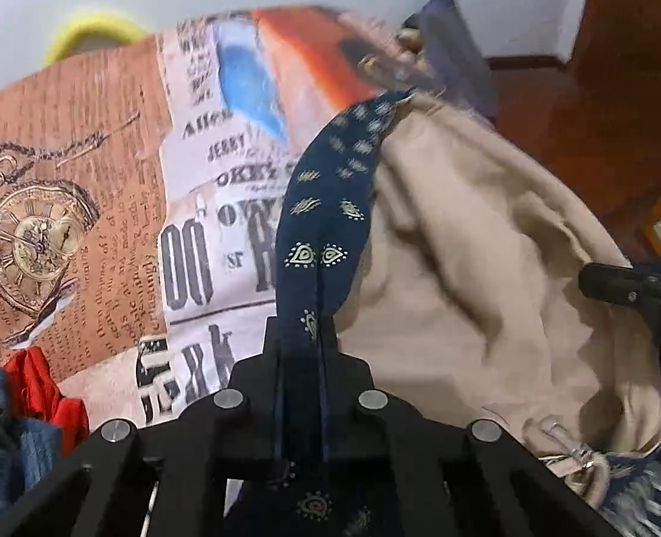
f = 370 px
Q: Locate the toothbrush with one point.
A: I can't answer that: there isn't a toothbrush in the photo.
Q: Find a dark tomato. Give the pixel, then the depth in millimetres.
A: I can't spot any dark tomato.
